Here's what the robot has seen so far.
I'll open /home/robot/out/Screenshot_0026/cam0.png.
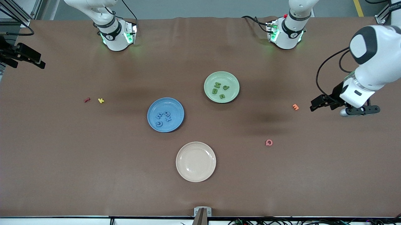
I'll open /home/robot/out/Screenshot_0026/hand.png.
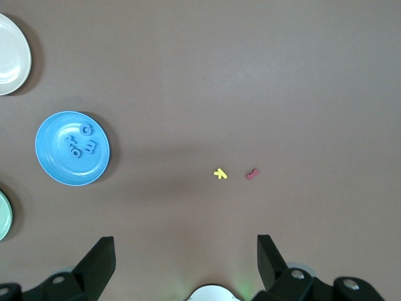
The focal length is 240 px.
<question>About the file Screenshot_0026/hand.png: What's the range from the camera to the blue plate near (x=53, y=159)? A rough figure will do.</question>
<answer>0.65 m</answer>
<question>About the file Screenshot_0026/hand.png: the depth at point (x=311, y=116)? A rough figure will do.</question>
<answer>0.61 m</answer>
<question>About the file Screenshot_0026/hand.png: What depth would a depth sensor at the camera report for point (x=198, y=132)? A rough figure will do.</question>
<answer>0.63 m</answer>
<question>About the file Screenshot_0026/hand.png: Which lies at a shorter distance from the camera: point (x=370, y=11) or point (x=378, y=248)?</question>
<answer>Point (x=370, y=11)</answer>
